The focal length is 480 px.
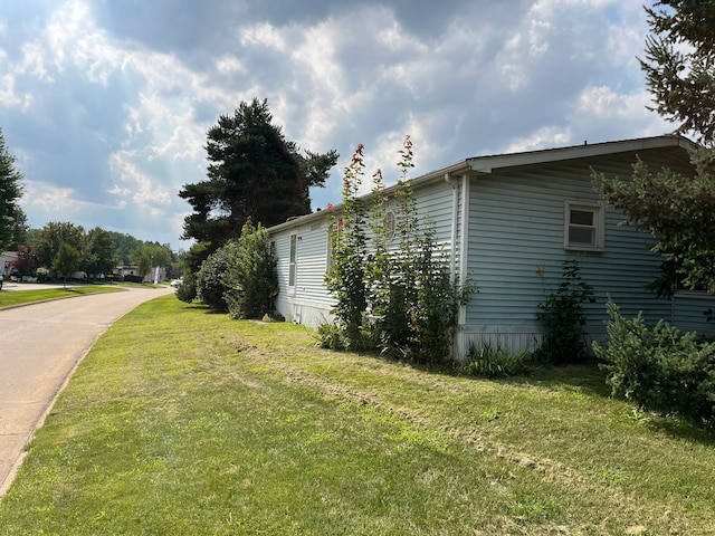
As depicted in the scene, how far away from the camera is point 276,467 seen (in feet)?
12.6

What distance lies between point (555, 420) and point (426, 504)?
82.4 inches

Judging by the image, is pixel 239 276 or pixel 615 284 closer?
pixel 615 284

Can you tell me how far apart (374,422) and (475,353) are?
2.76 metres

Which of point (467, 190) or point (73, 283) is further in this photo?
point (73, 283)

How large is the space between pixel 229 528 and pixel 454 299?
16.7 feet

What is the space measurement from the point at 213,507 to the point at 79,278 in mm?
74033

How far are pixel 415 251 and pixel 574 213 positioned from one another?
9.41 feet

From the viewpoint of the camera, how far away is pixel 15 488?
3.64 m

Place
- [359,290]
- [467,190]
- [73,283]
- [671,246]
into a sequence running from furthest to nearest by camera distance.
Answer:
[73,283]
[359,290]
[467,190]
[671,246]

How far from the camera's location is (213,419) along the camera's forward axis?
202 inches

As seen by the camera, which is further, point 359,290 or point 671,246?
point 359,290

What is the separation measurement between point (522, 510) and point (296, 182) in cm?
2925

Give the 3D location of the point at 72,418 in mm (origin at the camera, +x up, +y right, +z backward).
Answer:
(-1705, -3240, -5410)

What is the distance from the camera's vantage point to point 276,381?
677 cm

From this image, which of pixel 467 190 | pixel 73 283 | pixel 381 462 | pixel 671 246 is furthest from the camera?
pixel 73 283

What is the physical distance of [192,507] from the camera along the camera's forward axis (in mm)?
3242

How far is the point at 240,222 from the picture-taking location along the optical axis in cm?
2914

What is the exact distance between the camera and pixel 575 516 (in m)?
3.13

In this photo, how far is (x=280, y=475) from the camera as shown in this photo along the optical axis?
372cm

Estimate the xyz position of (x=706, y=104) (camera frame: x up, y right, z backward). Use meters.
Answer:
(1.76, 3.75, -5.12)

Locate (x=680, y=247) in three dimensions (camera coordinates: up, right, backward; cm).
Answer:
(22, 345, -508)

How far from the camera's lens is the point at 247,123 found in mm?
30391
